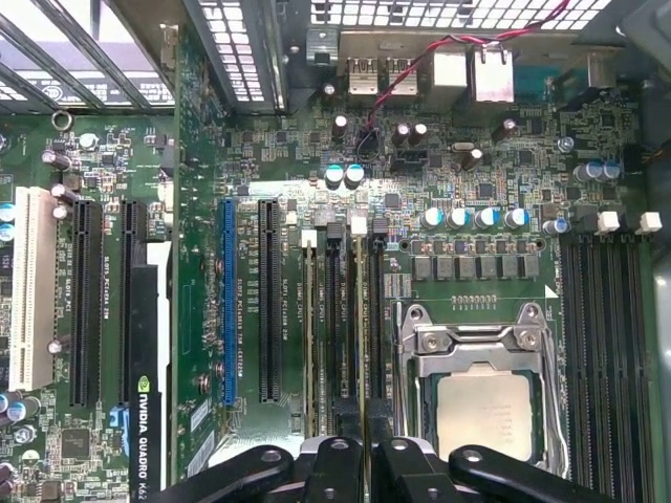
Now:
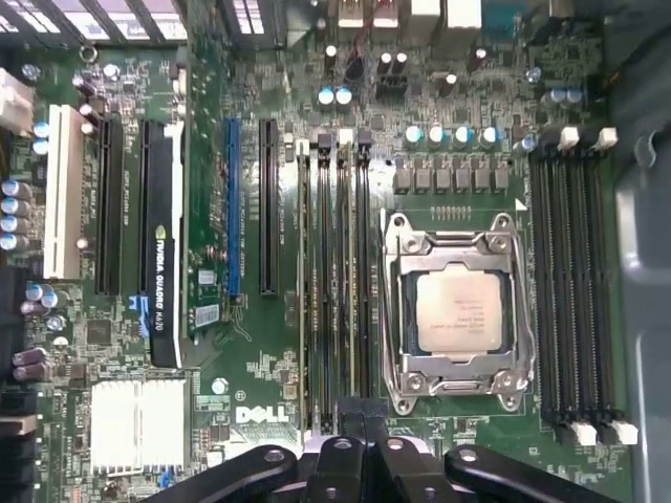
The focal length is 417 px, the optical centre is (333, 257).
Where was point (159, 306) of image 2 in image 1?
[143, 475]
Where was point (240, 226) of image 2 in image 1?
[237, 320]
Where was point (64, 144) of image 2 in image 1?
[33, 232]
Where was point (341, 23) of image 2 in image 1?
[352, 90]
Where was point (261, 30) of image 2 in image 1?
[260, 98]
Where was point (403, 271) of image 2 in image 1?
[421, 373]
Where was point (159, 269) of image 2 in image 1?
[143, 430]
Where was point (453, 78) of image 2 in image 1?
[479, 152]
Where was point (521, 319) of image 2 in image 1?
[552, 424]
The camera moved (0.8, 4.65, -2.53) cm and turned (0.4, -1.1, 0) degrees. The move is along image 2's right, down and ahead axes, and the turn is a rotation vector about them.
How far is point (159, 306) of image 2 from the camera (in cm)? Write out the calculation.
Same point in image 1: (143, 475)
Lens distortion: small
Without the rotation = (143, 475) rotated by (-0.4, 1.1, 0) degrees = (152, 477)
Shift in y = 477 − 306 = 171 px
Pixels from centre = 477 − 257 = 220 px
Depth = (focal length × move down − pixels from centre × move ahead) ÷ shift = (417 × 4.65 − 220 × (-2.53)) ÷ 171 = (1939.05 − (-556.6)) ÷ 171 = 2495.65 ÷ 171 = 14.6 cm
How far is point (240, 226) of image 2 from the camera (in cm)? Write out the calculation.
Same point in image 1: (237, 320)
Lens distortion: small
Without the rotation = (237, 320) rotated by (-0.4, 1.1, 0) degrees = (245, 323)
Shift in y = 323 − 226 = 97 px
Pixels from centre = 323 − 257 = 66 px
Depth = (focal length × move down − pixels from centre × move ahead) ÷ shift = (417 × 4.65 − 66 × (-2.53)) ÷ 97 = (1939.05 − (-166.98)) ÷ 97 = 2106.03 ÷ 97 = 21.7 cm
